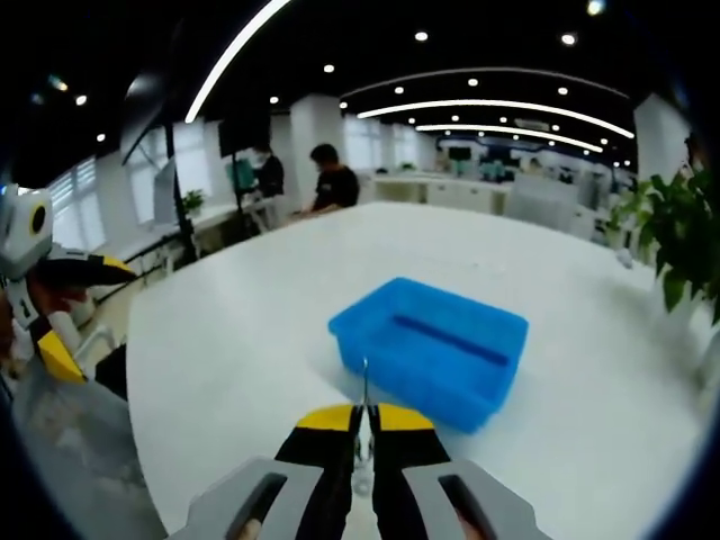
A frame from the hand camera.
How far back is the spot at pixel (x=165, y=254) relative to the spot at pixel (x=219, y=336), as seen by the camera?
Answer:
~1.16 meters
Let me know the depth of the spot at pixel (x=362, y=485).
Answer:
~0.13 meters
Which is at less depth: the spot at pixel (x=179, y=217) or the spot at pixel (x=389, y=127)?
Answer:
the spot at pixel (x=179, y=217)
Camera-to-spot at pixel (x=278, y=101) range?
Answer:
~3.17 meters
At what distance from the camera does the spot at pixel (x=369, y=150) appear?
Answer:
~4.76 meters
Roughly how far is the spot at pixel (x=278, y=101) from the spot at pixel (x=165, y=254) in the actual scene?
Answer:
~3.54 meters
